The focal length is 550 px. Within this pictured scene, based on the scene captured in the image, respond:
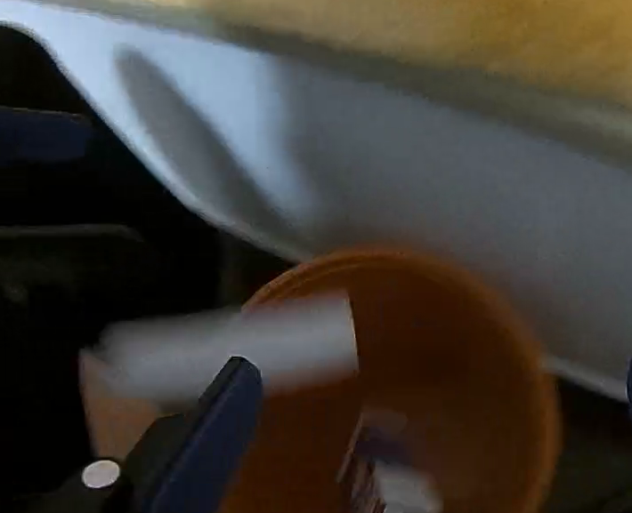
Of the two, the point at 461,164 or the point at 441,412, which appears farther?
the point at 441,412

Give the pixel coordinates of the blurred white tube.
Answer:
(237, 345)

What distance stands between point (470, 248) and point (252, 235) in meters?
0.322

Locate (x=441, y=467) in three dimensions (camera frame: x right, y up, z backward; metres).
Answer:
(0.116, -0.212, -0.508)

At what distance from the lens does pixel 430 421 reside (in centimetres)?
53.3

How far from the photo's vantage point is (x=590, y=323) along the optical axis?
0.379m

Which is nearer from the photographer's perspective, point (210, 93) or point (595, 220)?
point (595, 220)

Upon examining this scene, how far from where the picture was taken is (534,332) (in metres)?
0.453

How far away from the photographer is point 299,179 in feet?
1.463

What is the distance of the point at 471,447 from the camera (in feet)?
1.646

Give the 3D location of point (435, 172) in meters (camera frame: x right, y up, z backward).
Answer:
(0.072, 0.051, -0.325)

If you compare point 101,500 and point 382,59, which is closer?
point 101,500

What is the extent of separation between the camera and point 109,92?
53.7 cm

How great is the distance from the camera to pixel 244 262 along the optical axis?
2.110 ft

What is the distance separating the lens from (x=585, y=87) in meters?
0.171

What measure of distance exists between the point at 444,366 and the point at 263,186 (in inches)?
10.02

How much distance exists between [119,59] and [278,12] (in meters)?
0.279

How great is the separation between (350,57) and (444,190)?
5.21 inches
